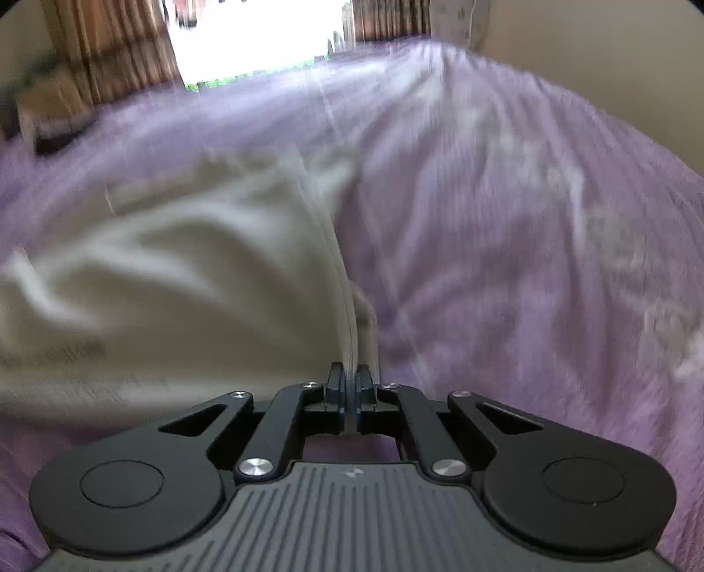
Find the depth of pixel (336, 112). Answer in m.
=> ~0.443 metres
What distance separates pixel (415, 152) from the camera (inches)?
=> ~12.1 inches
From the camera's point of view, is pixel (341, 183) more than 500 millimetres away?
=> nope
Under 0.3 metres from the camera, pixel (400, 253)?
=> yep
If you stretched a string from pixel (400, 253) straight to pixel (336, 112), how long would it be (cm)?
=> ~34.8 centimetres
